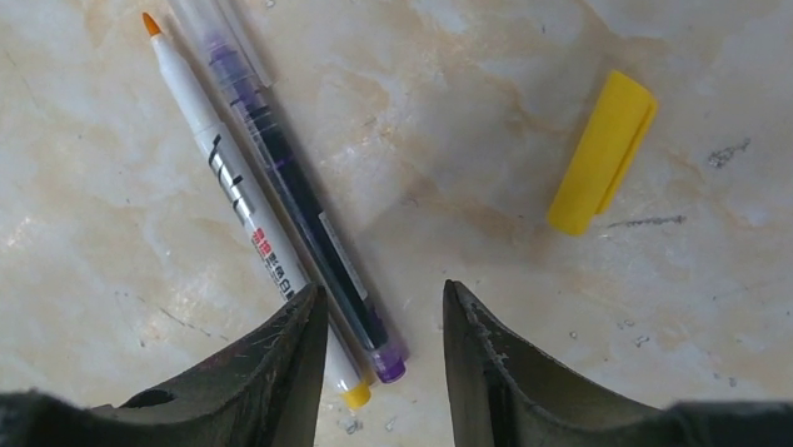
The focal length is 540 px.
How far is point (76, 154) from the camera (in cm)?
17.9
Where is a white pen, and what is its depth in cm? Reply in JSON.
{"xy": [232, 183], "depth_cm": 16.0}
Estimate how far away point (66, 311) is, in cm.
20.5
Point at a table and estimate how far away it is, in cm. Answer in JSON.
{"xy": [744, 390], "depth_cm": 15.6}
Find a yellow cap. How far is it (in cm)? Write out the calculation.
Pixel: (603, 152)
Edge pixels: (568, 233), (637, 82)
Size in the image = sqrt((637 - 568)^2 + (233 - 82)^2) = 166 px
True size ≈ 4.1 cm
Distance from the camera = focal length * true size / size in the image = 540 * 4.1 / 166 = 13.3 cm
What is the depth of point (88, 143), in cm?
17.7
